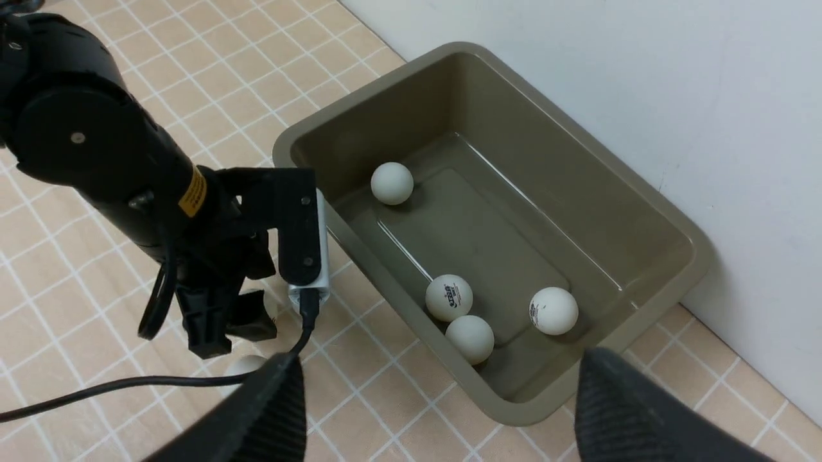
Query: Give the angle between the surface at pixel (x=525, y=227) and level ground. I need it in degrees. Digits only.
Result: 1
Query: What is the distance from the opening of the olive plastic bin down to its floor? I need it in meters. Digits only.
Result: 0.090
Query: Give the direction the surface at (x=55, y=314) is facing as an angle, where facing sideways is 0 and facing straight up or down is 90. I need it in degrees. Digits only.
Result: 90
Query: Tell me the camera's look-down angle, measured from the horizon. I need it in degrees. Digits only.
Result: 59
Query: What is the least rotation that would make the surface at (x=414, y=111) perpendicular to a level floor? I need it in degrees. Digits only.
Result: 11
